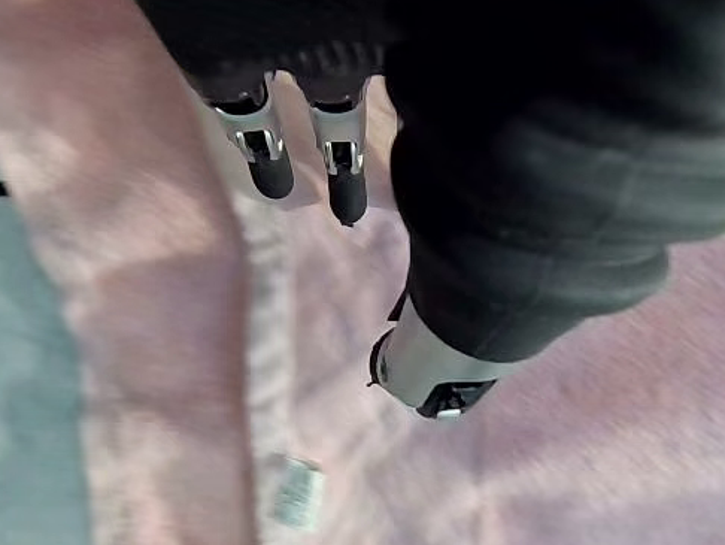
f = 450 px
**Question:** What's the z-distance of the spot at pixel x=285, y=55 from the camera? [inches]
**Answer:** Maybe 3.3 inches.

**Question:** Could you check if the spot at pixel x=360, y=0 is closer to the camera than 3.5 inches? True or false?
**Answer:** True.

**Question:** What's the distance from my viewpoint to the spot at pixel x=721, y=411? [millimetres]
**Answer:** It's 155 millimetres away.

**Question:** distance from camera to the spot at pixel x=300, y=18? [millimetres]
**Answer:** Approximately 74 millimetres.

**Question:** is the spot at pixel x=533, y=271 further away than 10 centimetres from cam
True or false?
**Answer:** False.

